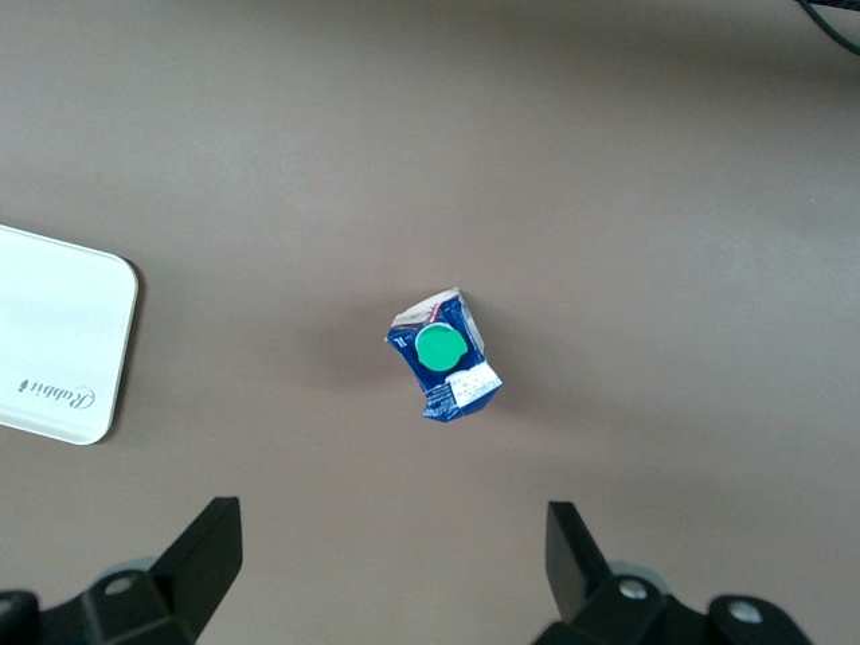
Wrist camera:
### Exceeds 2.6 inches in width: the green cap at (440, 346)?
no

